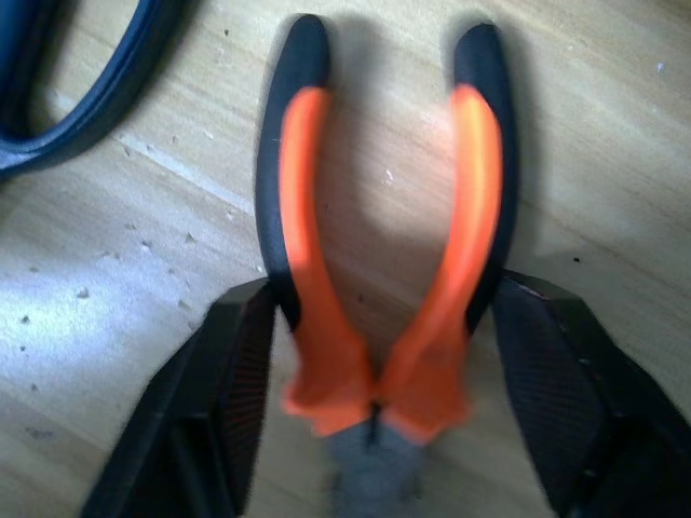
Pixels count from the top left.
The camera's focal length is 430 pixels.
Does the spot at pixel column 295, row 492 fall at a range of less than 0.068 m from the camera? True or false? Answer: False.
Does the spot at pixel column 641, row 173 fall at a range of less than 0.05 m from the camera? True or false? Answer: False.
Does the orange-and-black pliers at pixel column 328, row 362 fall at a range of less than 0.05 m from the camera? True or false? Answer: False.
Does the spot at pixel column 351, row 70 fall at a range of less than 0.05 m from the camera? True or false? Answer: False.
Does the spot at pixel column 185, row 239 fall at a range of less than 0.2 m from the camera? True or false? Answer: True.
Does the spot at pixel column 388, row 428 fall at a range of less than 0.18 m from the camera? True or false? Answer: True.
